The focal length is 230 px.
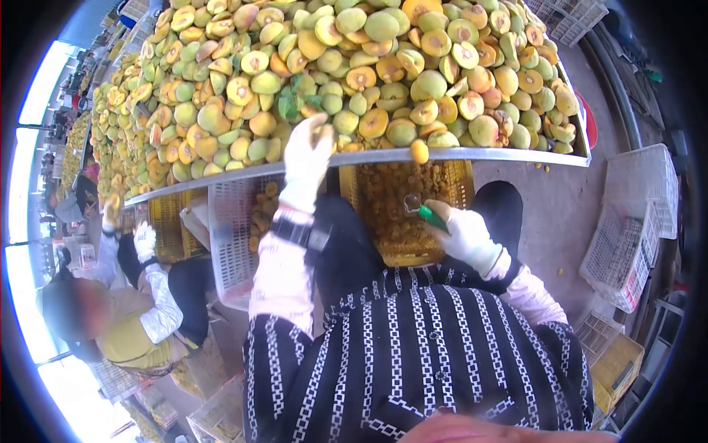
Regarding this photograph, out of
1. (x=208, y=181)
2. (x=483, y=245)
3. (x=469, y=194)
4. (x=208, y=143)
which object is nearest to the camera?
(x=483, y=245)

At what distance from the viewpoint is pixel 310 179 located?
334mm

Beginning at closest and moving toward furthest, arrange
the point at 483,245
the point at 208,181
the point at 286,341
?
the point at 286,341 < the point at 483,245 < the point at 208,181

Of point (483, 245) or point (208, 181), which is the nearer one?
point (483, 245)

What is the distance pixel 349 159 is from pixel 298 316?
0.279m

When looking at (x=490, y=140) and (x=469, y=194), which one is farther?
(x=469, y=194)

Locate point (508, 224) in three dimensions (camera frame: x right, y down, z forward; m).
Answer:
(0.344, 0.006, 0.409)

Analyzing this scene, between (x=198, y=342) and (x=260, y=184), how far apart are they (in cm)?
80.1

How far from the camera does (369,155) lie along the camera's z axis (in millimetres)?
398

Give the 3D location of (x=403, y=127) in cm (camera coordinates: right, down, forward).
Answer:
(9.7, -17.6, 38.7)

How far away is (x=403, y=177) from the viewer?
0.780 m

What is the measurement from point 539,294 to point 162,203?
156.2 cm

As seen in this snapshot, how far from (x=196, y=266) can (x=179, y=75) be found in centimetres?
68.7

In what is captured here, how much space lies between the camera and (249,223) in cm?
90.9

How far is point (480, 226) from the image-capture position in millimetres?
338

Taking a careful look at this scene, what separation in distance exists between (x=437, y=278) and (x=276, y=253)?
0.298 meters

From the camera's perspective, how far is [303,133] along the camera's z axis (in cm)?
33.5

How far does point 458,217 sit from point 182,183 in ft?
2.297

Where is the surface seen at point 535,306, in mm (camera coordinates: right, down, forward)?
(296, 134, 253)

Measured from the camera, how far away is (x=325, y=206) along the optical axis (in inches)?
16.31

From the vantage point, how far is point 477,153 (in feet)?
1.186

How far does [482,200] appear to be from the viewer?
1.585 feet

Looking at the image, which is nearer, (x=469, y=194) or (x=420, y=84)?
(x=420, y=84)
